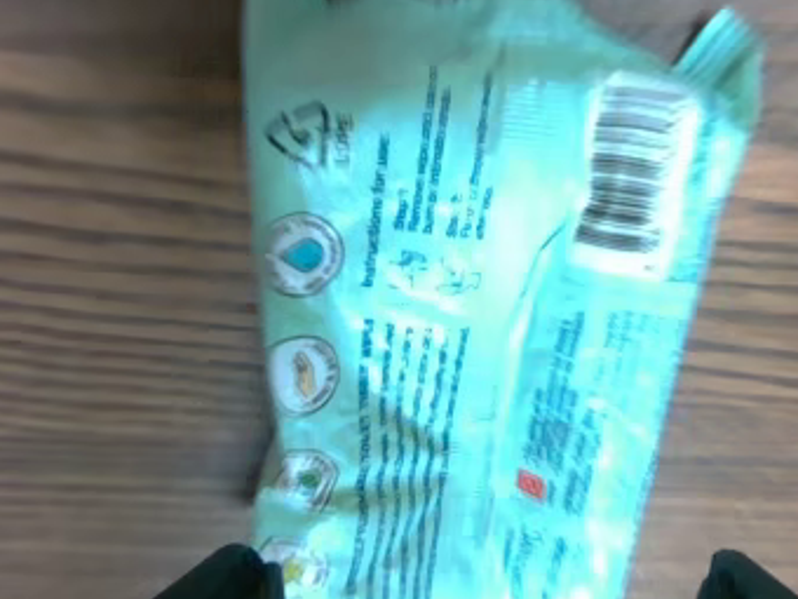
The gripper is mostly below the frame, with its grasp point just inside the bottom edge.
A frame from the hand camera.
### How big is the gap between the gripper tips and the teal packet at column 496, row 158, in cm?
Roughly 5.8 centimetres.

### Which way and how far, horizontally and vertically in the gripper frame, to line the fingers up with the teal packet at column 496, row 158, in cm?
0.4 centimetres right, then 4.6 centimetres up.

